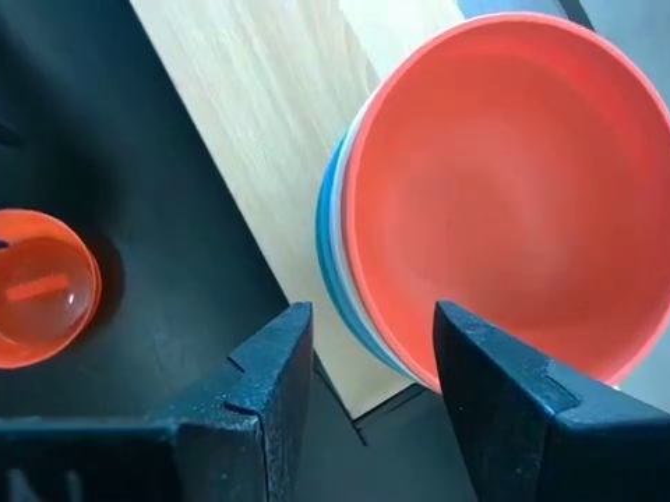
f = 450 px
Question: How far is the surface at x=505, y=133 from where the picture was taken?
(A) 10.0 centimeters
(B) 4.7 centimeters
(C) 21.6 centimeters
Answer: C

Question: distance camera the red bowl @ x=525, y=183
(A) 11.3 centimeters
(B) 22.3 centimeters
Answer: B

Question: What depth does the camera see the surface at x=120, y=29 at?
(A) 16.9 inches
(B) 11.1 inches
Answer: A

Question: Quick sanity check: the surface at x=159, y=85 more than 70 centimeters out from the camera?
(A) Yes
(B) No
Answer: B

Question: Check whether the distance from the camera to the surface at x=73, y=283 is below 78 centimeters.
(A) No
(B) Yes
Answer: B

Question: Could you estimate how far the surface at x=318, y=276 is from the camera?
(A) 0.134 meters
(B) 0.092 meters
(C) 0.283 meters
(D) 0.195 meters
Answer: C

